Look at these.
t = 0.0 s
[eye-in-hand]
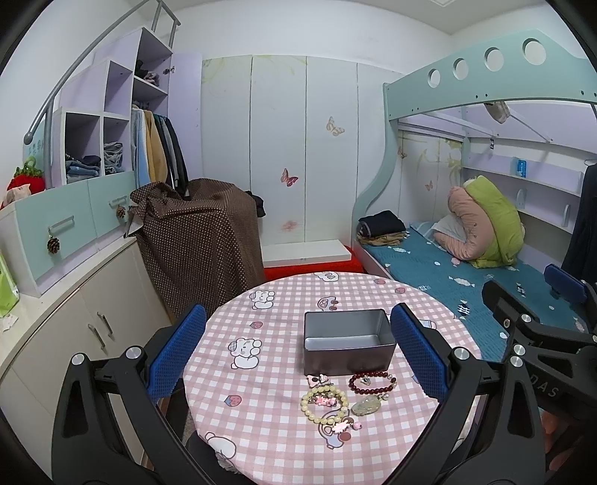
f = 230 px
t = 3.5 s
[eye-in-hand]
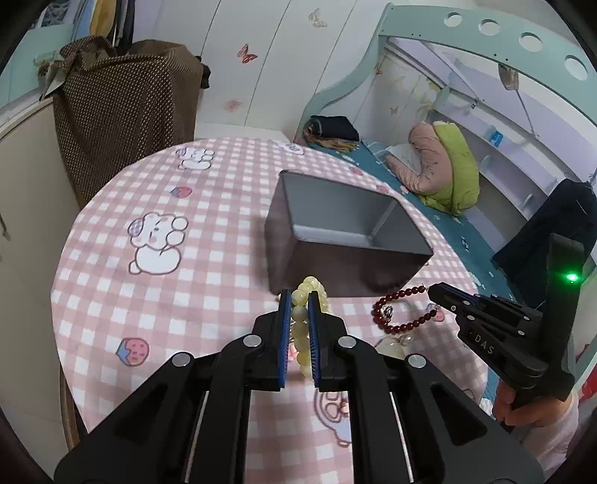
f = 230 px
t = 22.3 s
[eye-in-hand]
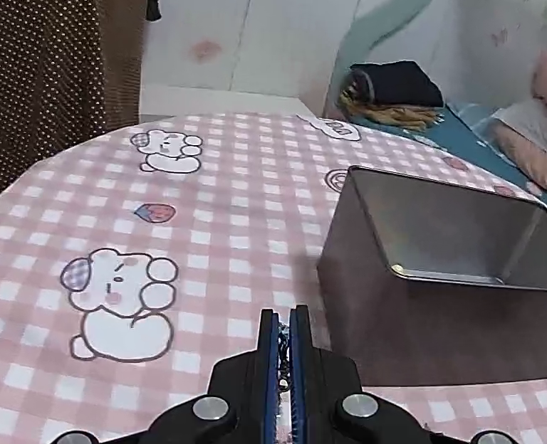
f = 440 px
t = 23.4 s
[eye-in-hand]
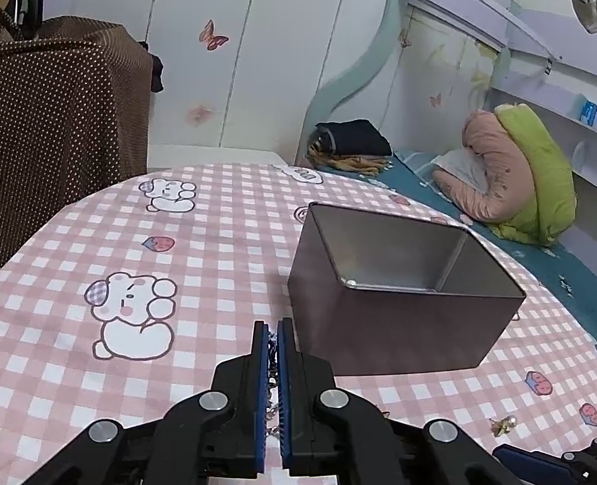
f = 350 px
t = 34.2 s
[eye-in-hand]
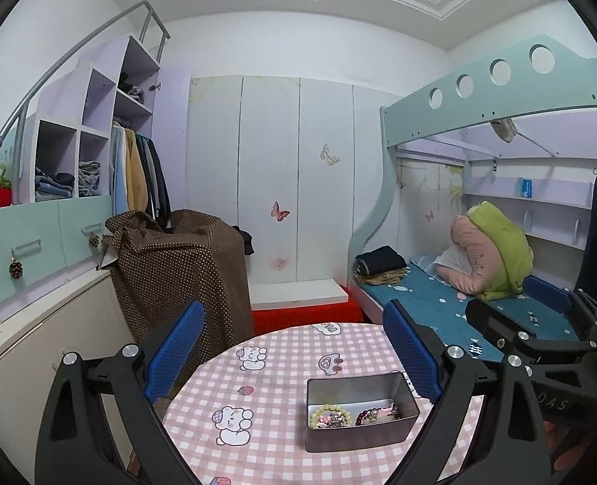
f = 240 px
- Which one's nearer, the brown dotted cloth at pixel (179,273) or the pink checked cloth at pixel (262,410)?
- the pink checked cloth
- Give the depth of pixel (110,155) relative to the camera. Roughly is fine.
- about 0.8 m
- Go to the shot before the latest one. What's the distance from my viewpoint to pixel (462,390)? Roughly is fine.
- about 0.2 m
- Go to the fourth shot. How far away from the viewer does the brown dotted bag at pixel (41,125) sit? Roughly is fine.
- about 0.6 m
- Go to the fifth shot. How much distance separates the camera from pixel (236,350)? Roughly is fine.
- about 0.5 m
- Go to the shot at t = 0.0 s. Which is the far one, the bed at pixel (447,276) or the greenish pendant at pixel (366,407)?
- the bed
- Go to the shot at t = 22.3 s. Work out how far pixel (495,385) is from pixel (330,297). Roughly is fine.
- about 0.1 m
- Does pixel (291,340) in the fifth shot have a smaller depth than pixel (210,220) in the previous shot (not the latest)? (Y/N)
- N
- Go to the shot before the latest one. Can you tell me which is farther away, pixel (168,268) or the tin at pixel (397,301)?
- pixel (168,268)
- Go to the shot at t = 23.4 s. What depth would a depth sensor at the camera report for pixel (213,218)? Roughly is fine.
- about 0.3 m
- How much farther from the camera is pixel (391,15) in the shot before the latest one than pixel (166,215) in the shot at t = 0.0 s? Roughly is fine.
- 0.5 m
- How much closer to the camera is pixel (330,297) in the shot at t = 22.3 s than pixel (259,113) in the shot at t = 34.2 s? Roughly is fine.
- 1.2 m
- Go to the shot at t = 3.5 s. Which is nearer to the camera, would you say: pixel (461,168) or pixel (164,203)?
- pixel (164,203)
